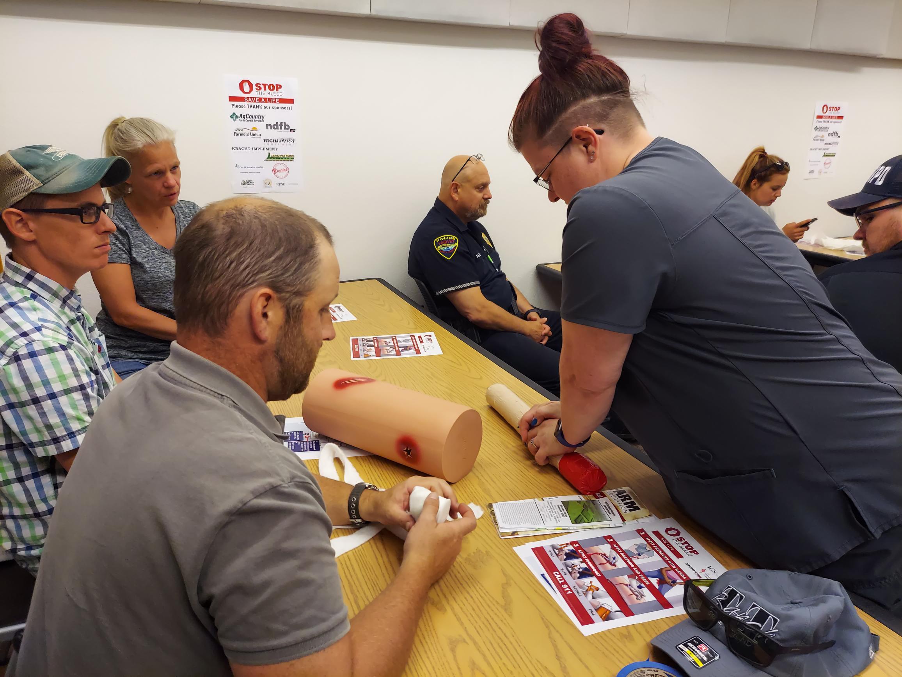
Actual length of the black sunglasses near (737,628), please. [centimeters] 16.8 cm
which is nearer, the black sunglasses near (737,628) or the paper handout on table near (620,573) the black sunglasses
